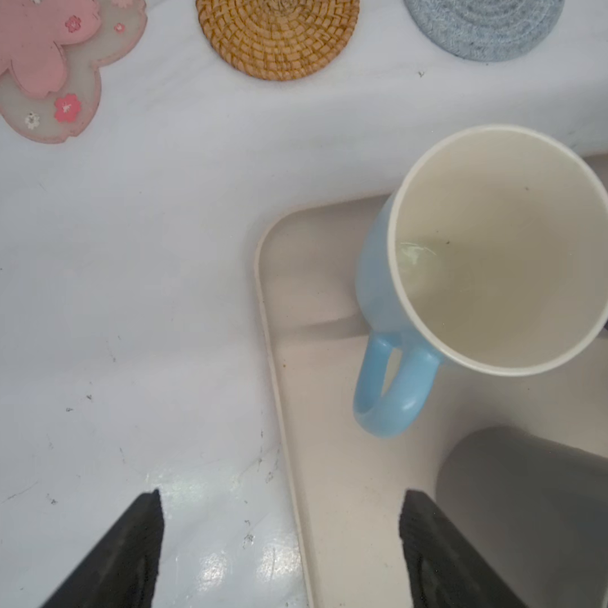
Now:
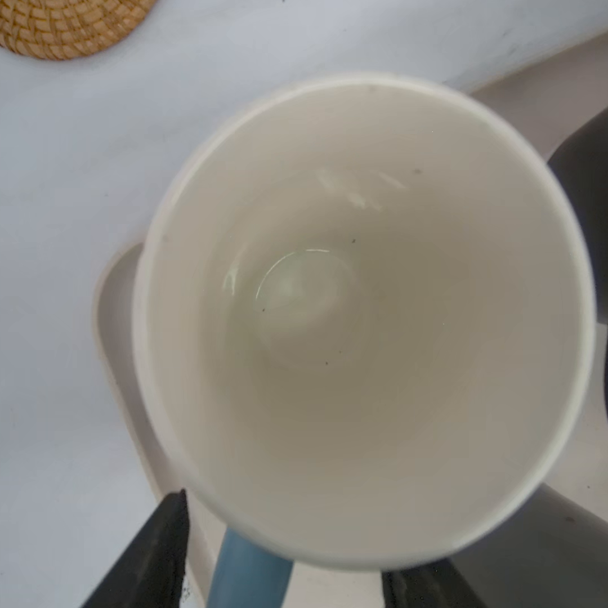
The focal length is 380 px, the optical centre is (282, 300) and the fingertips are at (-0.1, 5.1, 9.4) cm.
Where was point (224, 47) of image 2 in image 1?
[375, 97]
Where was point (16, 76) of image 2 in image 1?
[228, 83]
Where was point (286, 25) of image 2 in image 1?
[420, 93]
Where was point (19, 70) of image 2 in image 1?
[232, 79]
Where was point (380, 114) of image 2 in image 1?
[523, 150]
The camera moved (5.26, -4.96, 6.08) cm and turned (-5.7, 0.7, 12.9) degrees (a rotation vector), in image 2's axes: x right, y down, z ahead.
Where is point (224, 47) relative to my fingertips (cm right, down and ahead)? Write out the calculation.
In image 1: (375, 97)
Lens distortion: small
Corrected for the turn = (375, 97) rotated by (5.7, -0.7, -12.9) degrees = (321, 30)
Parallax in x = 321 − 224 = 97 px
Pixels from centre = 321 − 282 = 39 px
Depth = (focal length × move right − pixels from centre × move ahead) / parallax = (380 × 5.26 − 39 × 6.08) / 97 = (1998.8 − 237.12) / 97 = 1761.68 / 97 = 18.2 cm
Right of the camera ≈ -2.8 cm
Down from the camera ≈ -11.4 cm
Offset = (right, down, depth) − fingertips = (-2.8, -11.4, 18.2) − (-0.1, 5.1, 9.4) = (-2.7, -16.5, 8.8) cm
Would the fingertips close on that exact spot? no
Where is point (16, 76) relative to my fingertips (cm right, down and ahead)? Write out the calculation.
In image 1: (228, 83)
Lens distortion: small
Corrected for the turn = (228, 83) rotated by (5.7, -0.7, -12.9) degrees = (165, 49)
Parallax in x = 165 − 16 = 149 px
Pixels from centre = 165 − 282 = -117 px
Depth = (focal length × move right − pixels from centre × move ahead) / parallax = (380 × 5.26 − (-117) × 6.08) / 149 = (1998.8 − (-711.36)) / 149 = 2710.16 / 149 = 18.2 cm
Right of the camera ≈ -12.8 cm
Down from the camera ≈ -10.0 cm
Offset = (right, down, depth) − fingertips = (-12.8, -10.0, 18.2) − (-0.1, 5.1, 9.4) = (-12.7, -15.1, 8.8) cm
Would the fingertips close on that exact spot? no
